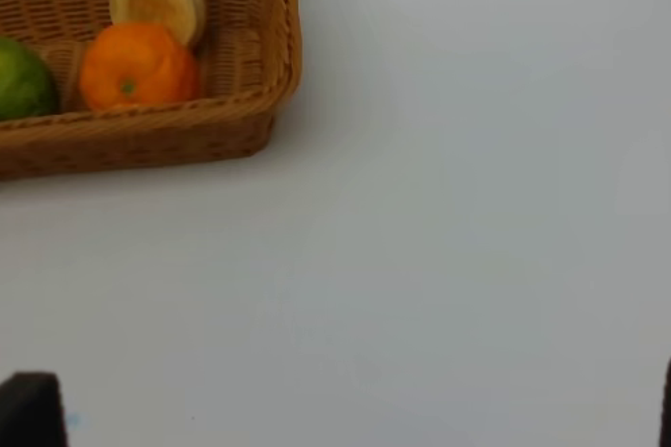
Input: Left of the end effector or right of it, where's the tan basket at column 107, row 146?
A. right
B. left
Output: B
